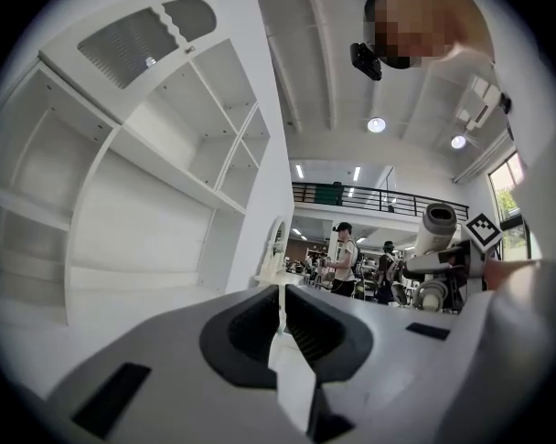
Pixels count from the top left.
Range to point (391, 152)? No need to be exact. Around 4.0 metres.
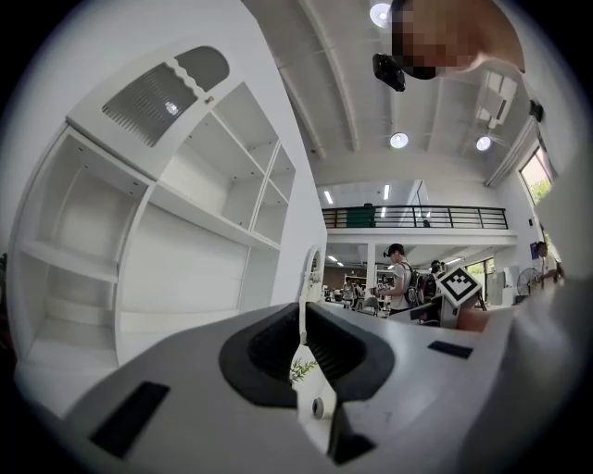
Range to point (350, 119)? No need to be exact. Around 3.7 metres.
